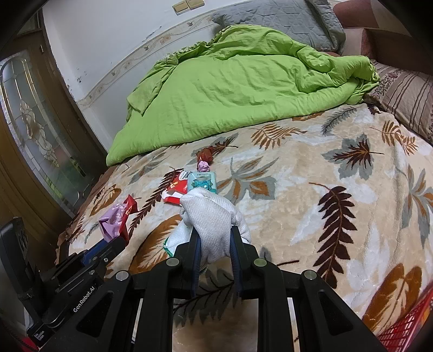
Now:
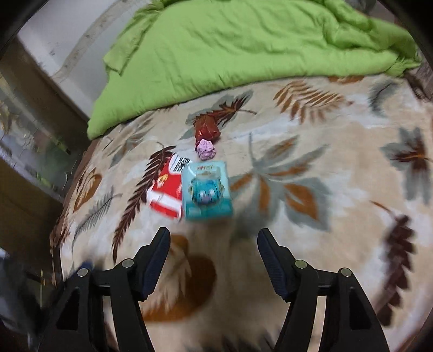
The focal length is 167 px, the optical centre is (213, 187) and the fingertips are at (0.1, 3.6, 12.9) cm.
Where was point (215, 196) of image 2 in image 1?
[207, 188]
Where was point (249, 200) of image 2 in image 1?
[227, 191]
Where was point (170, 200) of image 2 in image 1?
[179, 194]
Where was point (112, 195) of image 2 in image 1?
[132, 199]
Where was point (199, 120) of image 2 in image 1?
[200, 152]
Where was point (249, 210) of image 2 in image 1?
[227, 196]
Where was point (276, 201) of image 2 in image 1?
[244, 190]
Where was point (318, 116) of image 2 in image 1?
[277, 143]
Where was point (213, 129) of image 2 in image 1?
[209, 155]
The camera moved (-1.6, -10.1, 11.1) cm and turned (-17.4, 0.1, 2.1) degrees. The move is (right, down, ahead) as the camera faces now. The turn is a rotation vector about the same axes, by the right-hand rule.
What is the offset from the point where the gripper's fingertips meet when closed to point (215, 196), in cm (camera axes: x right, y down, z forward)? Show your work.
Same point in image 1: (207, 188)
Lens distortion: small
Corrected for the turn = (207, 188) rotated by (17.4, -0.1, -2.1) degrees = (206, 136)
Shift in y = 136 - 196 = -60 px
Pixels from centre = 136 - 187 = -51 px
Depth = (focal length * move down - pixels from centre * move ahead) / shift = (167 * (-10.1) - (-51) * 11.1) / (-60) = (-1686.7 - (-566.1)) / (-60) = -1120.6 / (-60) = 18.7 cm
Right of the camera = (x - centre x) * depth / focal length = (215 - 213) * 18.7 / 167 = 0.2 cm
Down from the camera = (y - centre y) * depth / focal length = (196 - 187) * 18.7 / 167 = 1.0 cm
From the fingertips = (right, down, depth) - fingertips = (0.2, 1.0, 18.7) - (0.1, 3.6, 12.9) = (0.1, -2.6, 5.8) cm
Would the fingertips close on that exact spot? no
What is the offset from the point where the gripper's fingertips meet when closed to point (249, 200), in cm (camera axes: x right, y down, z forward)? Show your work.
Same point in image 1: (227, 191)
Lens distortion: small
Corrected for the turn = (227, 191) rotated by (17.4, -0.1, -2.1) degrees = (226, 138)
Shift in y = 138 - 200 = -62 px
Pixels from centre = 138 - 187 = -49 px
Depth = (focal length * move down - pixels from centre * move ahead) / shift = (167 * (-10.1) - (-49) * 11.1) / (-62) = (-1686.7 - (-543.9)) / (-62) = -1142.8 / (-62) = 18.4 cm
Right of the camera = (x - centre x) * depth / focal length = (249 - 213) * 18.4 / 167 = 4.0 cm
Down from the camera = (y - centre y) * depth / focal length = (200 - 187) * 18.4 / 167 = 1.4 cm
From the fingertips = (right, down, depth) - fingertips = (4.0, 1.4, 18.4) - (0.1, 3.6, 12.9) = (3.9, -2.2, 5.5) cm
Would the fingertips close on that exact spot? no
